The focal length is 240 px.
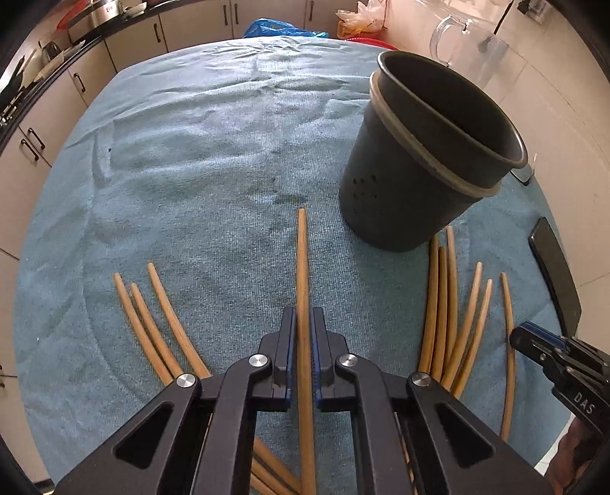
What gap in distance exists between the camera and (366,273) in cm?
14.2

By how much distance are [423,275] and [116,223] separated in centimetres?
22.9

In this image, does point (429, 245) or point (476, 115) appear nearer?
point (476, 115)

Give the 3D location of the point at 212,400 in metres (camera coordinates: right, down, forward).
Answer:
(-0.030, 0.048, 0.062)

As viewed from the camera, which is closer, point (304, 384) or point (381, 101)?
point (381, 101)

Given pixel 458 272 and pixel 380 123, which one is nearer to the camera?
pixel 380 123

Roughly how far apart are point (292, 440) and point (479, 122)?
0.21 metres

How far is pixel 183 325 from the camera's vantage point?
0.12 m

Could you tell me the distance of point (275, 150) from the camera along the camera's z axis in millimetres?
168

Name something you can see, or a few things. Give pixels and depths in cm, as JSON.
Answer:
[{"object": "dark grey utensil holder", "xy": [419, 171], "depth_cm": 8.0}, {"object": "single wooden chopstick", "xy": [302, 266], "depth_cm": 13.7}, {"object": "blue tablecloth", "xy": [190, 152], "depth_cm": 16.4}]

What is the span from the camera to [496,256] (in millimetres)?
158

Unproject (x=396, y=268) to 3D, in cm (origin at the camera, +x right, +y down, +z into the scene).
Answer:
(6.1, 0.9, 14.5)

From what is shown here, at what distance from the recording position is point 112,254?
0.13 meters

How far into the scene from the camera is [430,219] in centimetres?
10.6

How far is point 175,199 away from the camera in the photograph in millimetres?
149

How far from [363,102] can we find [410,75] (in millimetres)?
137

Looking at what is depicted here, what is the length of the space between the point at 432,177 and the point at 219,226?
124 mm

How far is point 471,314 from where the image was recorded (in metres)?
0.13
